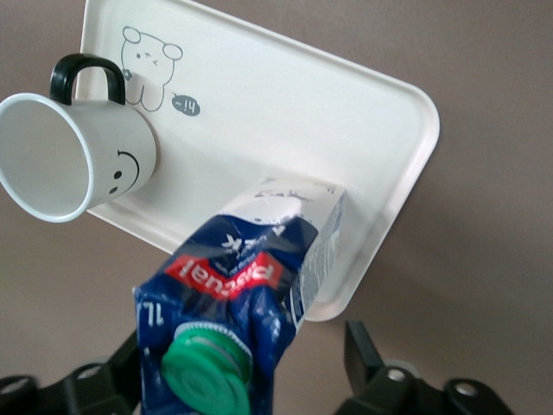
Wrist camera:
In this image, the depth of the spot at (31,211) is roughly 26.1 cm.
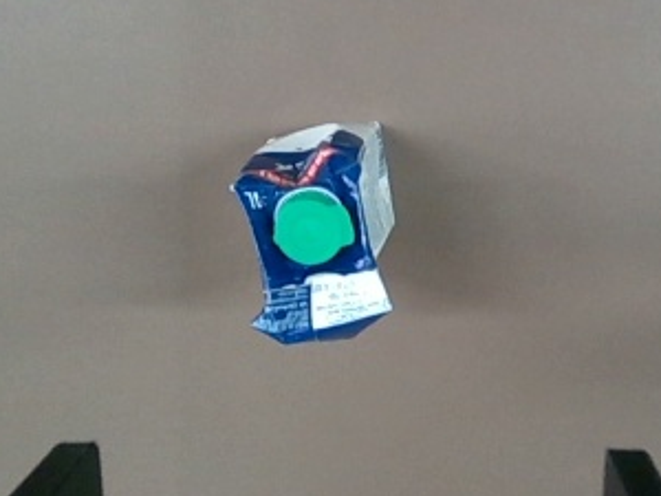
In this image, the depth of the spot at (291,411) is roughly 60.5 cm.
